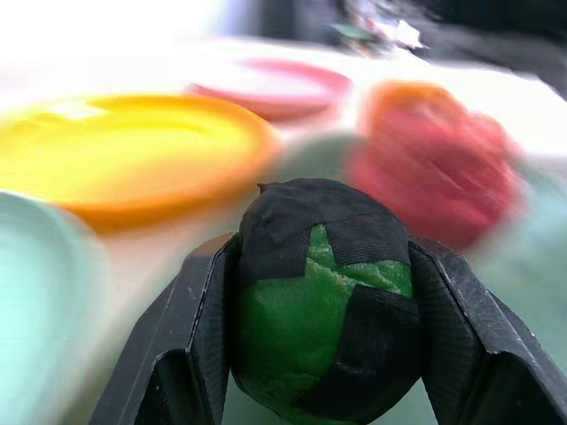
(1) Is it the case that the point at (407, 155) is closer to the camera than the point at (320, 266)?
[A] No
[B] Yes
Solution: [A] No
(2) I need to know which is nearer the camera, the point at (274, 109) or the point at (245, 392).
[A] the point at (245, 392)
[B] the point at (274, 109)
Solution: [A] the point at (245, 392)
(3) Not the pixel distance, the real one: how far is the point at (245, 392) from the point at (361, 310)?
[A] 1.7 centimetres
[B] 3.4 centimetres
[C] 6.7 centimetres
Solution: [B] 3.4 centimetres
